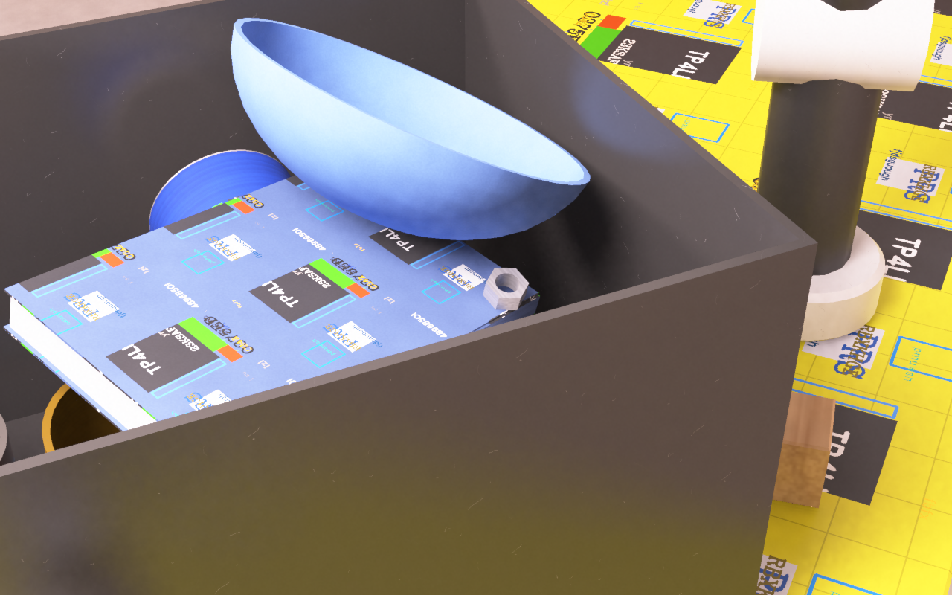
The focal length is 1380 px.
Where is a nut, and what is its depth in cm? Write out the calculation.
Location: (509, 281)
Endpoints: (494, 308), (516, 269)
Size in the image = √((516 - 494)² + (308 - 269)²) = 45 px
Real size ≈ 2.0 cm
Depth = focal length × real size / size in the image = 1380 × 2.0 / 45 = 61.3 cm
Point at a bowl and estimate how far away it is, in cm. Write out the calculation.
Location: (390, 155)
Endpoints: (233, 72), (551, 217)
Size in the image = √((551 - 233)² + (217 - 72)²) = 349 px
Real size ≈ 14.3 cm
Depth = focal length × real size / size in the image = 1380 × 14.3 / 349 = 56.5 cm
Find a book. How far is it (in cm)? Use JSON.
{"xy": [247, 304], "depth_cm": 54.6}
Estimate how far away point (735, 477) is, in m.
0.554
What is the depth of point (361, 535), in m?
0.478
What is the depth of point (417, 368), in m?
0.447
